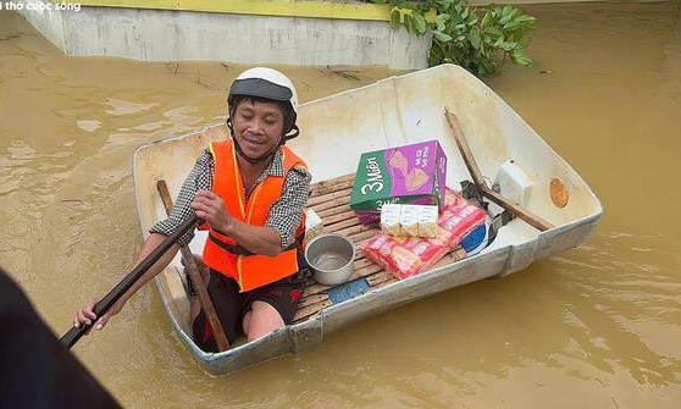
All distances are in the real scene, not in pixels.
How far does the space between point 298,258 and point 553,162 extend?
5.11 ft

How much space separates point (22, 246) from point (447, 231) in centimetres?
229

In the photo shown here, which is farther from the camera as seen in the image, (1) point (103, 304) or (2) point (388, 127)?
(2) point (388, 127)

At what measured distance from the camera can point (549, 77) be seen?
599cm

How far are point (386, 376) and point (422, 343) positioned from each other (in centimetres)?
28

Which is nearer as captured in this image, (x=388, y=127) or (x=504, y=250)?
(x=504, y=250)

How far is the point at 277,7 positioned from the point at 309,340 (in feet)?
11.0

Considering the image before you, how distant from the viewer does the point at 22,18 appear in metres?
6.23

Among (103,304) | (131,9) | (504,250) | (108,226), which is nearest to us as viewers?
(103,304)

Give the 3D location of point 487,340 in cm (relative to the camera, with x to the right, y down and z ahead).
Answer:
(72, 67, 333)

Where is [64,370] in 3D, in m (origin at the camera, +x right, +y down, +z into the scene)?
(-0.26, 0.16, 0.65)

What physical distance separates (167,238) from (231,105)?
58 cm

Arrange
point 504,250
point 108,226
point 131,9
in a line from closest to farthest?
1. point 504,250
2. point 108,226
3. point 131,9

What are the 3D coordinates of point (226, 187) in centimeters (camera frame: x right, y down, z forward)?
(-46, -7, 278)

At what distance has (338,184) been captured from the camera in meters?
4.14

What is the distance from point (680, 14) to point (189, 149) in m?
6.38

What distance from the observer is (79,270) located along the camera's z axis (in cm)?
359

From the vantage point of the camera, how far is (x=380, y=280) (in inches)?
136

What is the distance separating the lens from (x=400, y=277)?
3374mm

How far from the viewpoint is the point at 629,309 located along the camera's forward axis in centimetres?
348

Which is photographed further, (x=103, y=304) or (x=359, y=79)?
(x=359, y=79)

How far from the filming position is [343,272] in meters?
3.35

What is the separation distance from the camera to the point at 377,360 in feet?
10.5
